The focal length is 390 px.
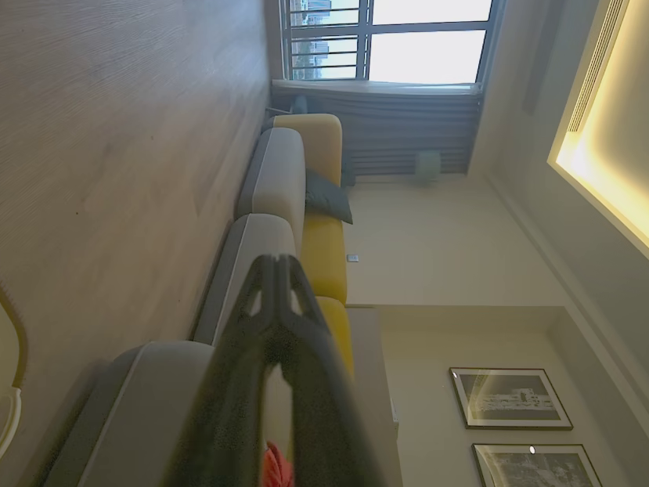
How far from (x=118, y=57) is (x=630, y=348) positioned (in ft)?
11.783

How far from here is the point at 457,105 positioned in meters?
4.130

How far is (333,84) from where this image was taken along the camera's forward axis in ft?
12.744

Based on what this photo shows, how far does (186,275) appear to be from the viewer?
138.6 centimetres

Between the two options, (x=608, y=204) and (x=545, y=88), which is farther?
(x=545, y=88)

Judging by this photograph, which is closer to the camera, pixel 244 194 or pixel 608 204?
pixel 244 194

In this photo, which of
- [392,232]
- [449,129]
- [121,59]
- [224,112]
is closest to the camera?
[121,59]

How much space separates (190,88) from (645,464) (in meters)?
3.297

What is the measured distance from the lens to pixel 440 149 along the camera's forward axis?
4403mm

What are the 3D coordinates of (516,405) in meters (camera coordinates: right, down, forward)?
(1.360, 1.153, 2.915)

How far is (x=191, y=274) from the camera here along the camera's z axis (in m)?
1.439

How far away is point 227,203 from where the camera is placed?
198.8 centimetres

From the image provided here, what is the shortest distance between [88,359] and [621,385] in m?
3.170

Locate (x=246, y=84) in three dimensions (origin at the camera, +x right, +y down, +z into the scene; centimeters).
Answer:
(-53.2, -109.1, 250.1)

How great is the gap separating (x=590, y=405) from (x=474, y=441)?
3.088 ft

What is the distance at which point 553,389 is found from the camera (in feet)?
9.958

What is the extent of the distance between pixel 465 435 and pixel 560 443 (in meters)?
0.639

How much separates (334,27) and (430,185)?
6.669 ft

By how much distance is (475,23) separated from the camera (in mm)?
4210

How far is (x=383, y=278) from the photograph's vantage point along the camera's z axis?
3.198 m

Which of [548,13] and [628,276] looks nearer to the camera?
[628,276]

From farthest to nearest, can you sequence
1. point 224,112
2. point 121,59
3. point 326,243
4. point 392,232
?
point 392,232
point 326,243
point 224,112
point 121,59

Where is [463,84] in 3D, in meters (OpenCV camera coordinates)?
(1.525, -1.756, 4.250)
